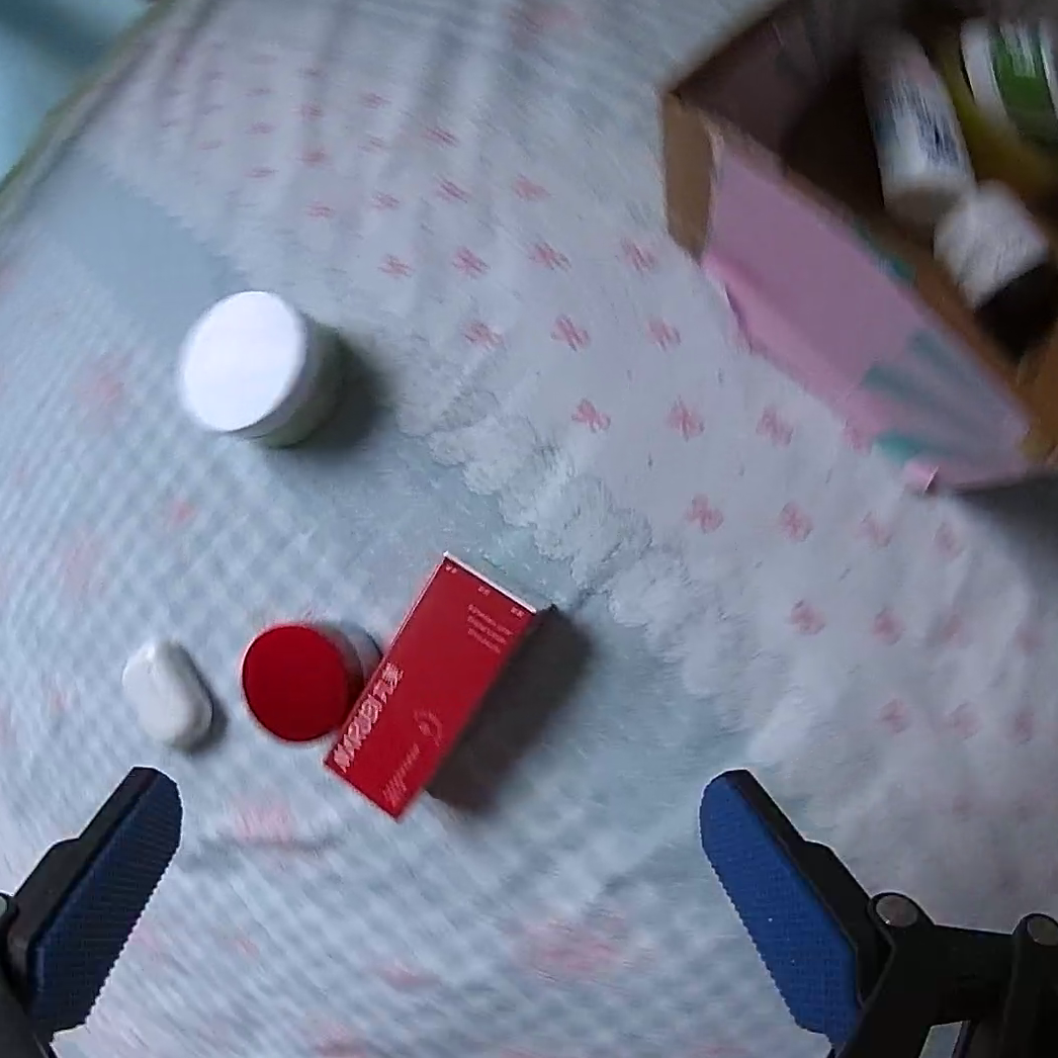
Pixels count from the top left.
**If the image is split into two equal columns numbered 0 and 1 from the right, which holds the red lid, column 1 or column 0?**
Column 1

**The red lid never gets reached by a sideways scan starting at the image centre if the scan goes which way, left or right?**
Right

